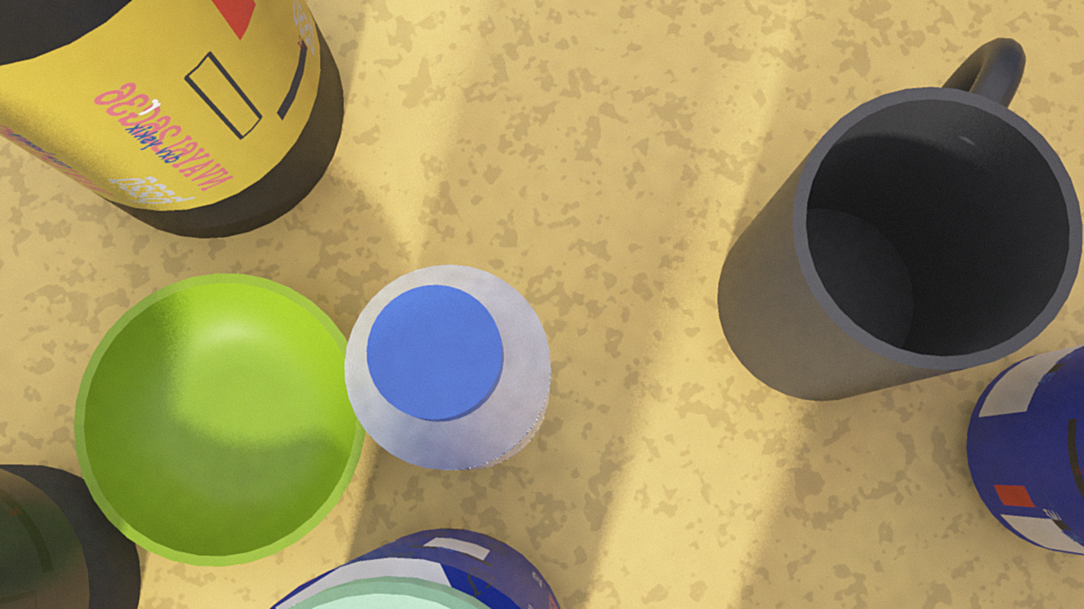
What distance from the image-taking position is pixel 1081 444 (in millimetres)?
273

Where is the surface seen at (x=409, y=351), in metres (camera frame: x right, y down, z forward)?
(-0.029, 0.010, 0.245)

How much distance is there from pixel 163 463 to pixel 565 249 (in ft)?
0.472

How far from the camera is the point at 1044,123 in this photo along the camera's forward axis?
0.369m

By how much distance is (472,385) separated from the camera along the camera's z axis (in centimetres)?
24.4

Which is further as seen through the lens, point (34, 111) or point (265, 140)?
point (265, 140)

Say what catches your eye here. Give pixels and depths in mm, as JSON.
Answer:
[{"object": "bowl", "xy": [218, 420], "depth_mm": 351}]

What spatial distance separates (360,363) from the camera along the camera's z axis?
0.270 m

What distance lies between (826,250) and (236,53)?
0.195 metres

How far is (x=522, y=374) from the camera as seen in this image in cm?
26.8

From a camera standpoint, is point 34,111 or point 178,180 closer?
point 34,111

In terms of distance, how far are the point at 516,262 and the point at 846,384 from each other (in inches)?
4.57

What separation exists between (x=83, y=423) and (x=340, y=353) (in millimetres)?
78

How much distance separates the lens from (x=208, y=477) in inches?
13.71

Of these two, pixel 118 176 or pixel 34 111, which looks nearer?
pixel 34 111

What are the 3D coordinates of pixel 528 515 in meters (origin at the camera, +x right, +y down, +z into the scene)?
(-0.004, 0.067, 0.350)

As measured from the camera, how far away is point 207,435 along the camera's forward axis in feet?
1.149

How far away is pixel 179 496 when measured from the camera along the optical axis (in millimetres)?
344
